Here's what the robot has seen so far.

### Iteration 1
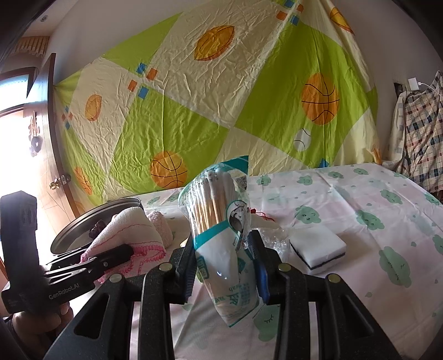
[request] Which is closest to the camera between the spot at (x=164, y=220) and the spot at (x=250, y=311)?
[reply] the spot at (x=250, y=311)

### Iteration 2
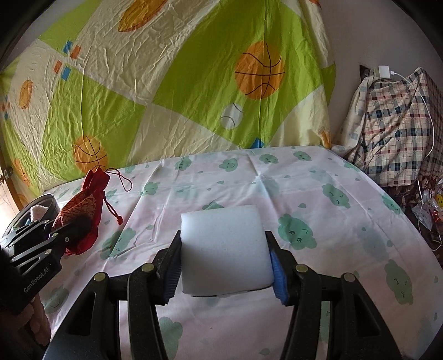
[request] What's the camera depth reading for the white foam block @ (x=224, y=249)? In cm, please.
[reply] ~9.7 cm
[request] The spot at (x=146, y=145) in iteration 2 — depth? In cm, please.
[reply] ~44.0 cm
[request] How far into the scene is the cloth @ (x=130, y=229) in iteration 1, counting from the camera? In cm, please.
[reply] ~16.0 cm
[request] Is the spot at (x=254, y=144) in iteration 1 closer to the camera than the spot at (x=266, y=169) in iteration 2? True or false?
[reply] false
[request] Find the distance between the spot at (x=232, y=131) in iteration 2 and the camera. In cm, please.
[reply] ~43.5 cm
